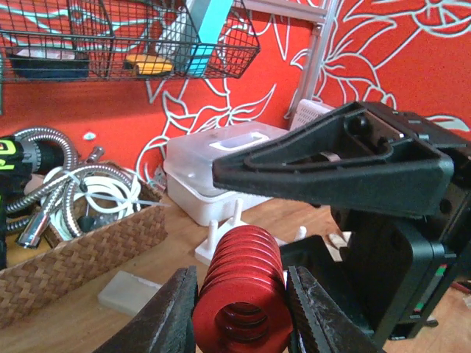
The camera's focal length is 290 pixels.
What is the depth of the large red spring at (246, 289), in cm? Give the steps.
True size ≈ 2.5 cm
Edge pixels: (201, 289), (285, 289)
Apparent size = 285 - 201 = 84 px
Distance from the camera = focal length · true size / apparent size = 290 · 2.5 / 84 = 8.6 cm
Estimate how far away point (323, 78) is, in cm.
80.5
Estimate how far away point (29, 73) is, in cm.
30.9
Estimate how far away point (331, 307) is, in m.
0.064
